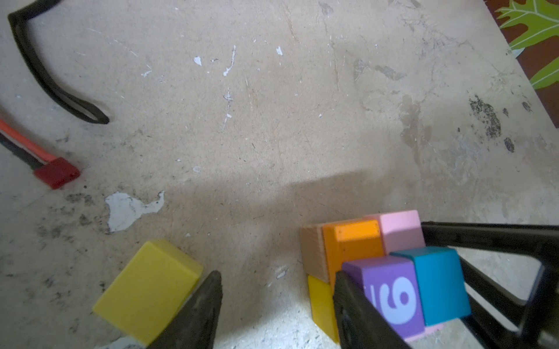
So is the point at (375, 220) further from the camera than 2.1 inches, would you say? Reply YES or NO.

YES

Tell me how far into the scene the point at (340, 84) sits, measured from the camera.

7.5 inches

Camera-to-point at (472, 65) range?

10.6 inches

